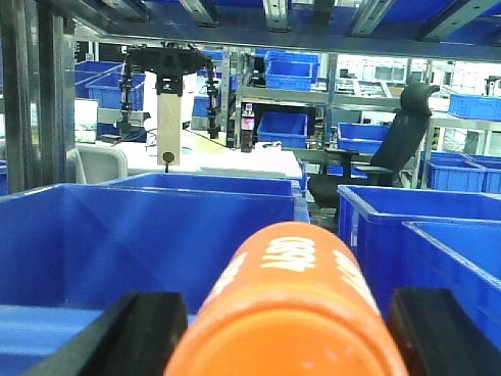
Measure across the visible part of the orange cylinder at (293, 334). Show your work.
Real size ≈ 3.6 cm
Endpoints: (185, 334), (389, 334)
Apparent size = 389 - 185 = 204 px
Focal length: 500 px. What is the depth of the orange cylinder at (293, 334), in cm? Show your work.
Depth = focal length * real size / apparent size = 500 * 3.6 / 204 = 8.8 cm
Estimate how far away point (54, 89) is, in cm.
85.2
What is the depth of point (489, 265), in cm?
69.3
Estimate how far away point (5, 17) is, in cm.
79.3
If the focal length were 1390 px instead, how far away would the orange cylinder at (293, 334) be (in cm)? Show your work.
Depth = focal length * real size / apparent size = 1390 * 3.6 / 204 = 24.5 cm
